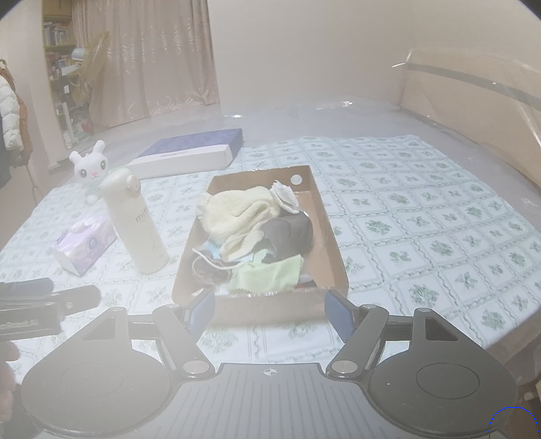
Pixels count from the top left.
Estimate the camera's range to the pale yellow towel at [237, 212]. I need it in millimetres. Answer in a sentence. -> The distance between the lens and the pale yellow towel at [237, 212] is 439 mm.
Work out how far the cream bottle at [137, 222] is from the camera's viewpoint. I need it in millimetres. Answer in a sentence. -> In camera coordinates, the cream bottle at [137, 222] has a depth of 363 mm.
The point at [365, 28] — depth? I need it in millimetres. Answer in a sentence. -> The point at [365, 28] has a depth from the camera of 1124 mm.
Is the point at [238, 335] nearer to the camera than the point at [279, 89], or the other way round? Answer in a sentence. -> The nearer to the camera, of the point at [279, 89] and the point at [238, 335], is the point at [238, 335].
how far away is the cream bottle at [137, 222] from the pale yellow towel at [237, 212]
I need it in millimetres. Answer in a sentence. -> The pale yellow towel at [237, 212] and the cream bottle at [137, 222] sit about 173 mm from each other.
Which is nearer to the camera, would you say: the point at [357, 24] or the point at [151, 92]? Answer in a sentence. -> Between the point at [357, 24] and the point at [151, 92], the one that comes first in depth is the point at [357, 24].
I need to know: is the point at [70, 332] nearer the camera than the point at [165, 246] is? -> yes
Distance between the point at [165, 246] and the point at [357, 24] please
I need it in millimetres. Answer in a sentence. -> In the real scene, the point at [165, 246] and the point at [357, 24] are separated by 1666 mm, point to point.
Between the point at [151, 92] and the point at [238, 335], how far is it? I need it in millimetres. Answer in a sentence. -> The direct distance between the point at [238, 335] and the point at [151, 92] works out to 2328 mm.
